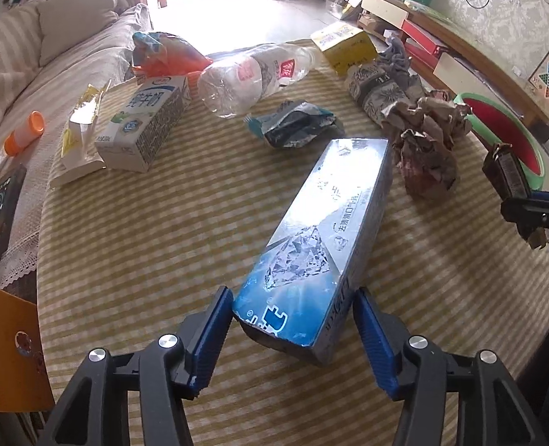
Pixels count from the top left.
Straight-line distance, the surface at 158,77 to the surface at 330,123: 19.6 centimeters.
From where the picture was taken, the surface at 497,254 is about 17.4 centimeters away.
The surface at 158,77 sits 22.9 centimeters from the camera.
Given the surface at 505,187 and the surface at 270,35, the farther one from the lens is the surface at 270,35.
The depth of the surface at 375,261 is 17.3 centimeters.
The camera's distance to the surface at 275,40 comes out to 131.3 centimeters.
Going straight from the surface at 497,254 to the surface at 375,261 covers 14.2 centimeters.
